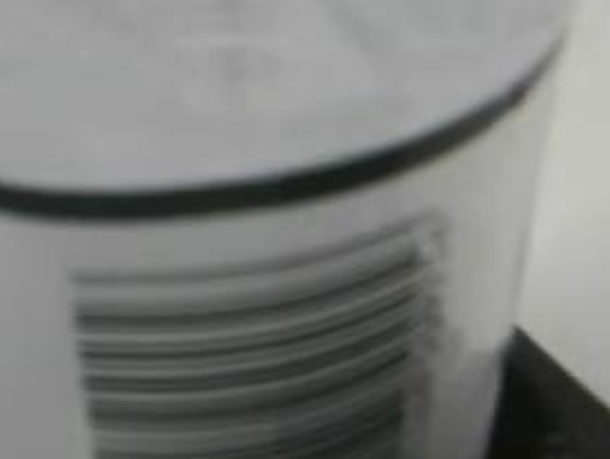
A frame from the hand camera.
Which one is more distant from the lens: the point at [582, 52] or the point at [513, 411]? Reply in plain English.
The point at [582, 52] is farther.
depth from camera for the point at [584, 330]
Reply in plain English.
It's roughly 21.6 cm from the lens.
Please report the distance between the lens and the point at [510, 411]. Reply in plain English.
It's 9.9 cm away.
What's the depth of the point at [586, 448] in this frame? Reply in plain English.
9.2 cm.
